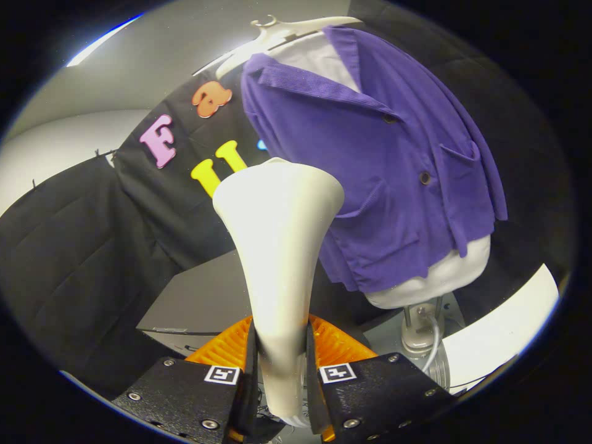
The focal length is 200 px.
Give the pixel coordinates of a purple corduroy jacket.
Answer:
(383, 172)

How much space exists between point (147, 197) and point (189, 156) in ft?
1.08

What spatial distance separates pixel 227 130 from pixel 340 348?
730 millimetres

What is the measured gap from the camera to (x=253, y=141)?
0.61 meters

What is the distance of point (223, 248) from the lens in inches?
31.20

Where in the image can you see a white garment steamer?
(275,234)

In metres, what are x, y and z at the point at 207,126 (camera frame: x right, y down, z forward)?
(-0.309, -0.404, 0.604)

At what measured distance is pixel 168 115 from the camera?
579 millimetres

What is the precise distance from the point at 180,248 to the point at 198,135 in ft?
1.93

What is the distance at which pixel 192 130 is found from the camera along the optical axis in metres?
0.61

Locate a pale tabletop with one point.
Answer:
(501,333)

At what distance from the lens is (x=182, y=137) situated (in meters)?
0.63

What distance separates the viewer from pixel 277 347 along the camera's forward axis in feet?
0.30

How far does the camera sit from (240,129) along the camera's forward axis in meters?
0.60

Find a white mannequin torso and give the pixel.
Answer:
[433, 277]

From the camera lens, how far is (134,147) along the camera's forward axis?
650 millimetres

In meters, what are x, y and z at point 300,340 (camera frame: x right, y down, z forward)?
(0.004, 0.076, 0.095)
